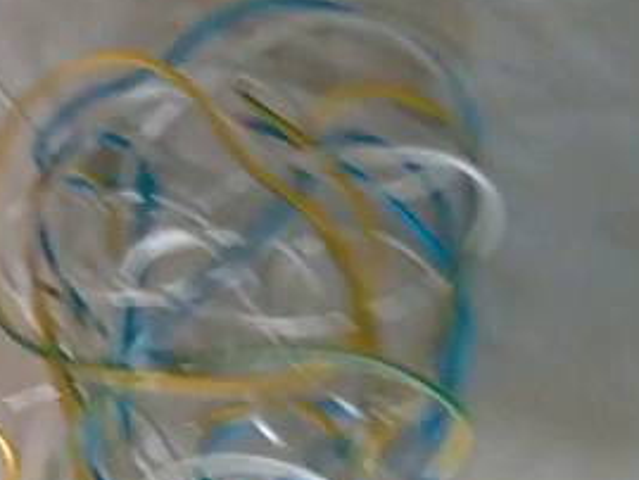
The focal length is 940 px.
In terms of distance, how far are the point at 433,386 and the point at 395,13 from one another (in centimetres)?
7.1

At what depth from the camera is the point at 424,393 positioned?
0.18 meters

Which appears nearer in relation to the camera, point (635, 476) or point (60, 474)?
point (635, 476)

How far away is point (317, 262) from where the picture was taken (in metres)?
0.18

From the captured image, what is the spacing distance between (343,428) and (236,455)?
2.2cm

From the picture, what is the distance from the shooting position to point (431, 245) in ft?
0.59

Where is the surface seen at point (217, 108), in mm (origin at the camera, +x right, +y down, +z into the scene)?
(-21, -27, 191)

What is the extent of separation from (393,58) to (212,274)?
5.5cm

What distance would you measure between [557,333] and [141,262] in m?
0.08

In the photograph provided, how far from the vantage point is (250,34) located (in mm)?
191

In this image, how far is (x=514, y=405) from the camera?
0.17 metres

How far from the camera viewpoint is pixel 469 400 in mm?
175

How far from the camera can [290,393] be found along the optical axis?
18.2 cm

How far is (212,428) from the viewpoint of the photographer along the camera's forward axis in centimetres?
18.5

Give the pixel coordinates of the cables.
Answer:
(222, 381)

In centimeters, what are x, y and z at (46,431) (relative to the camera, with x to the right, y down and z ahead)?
(-5.8, 4.1, 19.2)
